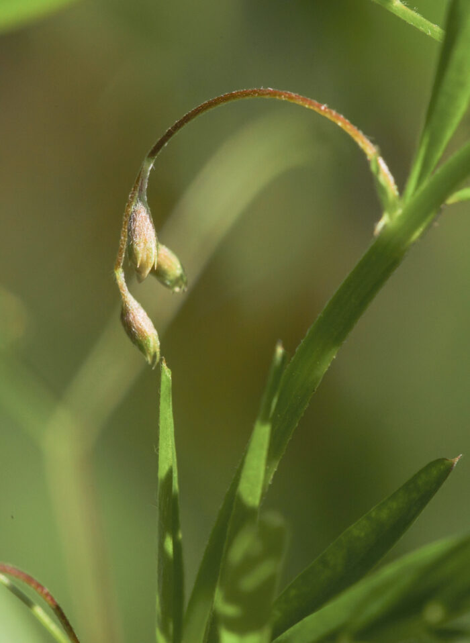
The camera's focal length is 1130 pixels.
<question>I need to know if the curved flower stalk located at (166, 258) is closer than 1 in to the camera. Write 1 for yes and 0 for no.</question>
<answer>0</answer>
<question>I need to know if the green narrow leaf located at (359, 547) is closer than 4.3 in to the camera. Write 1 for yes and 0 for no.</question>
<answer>1</answer>
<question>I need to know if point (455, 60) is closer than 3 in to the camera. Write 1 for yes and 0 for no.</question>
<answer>1</answer>
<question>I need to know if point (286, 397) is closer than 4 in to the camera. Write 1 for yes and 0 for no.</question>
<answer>1</answer>
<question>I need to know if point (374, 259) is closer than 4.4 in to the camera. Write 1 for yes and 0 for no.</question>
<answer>1</answer>
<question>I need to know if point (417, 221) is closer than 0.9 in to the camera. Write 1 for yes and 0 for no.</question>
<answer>0</answer>
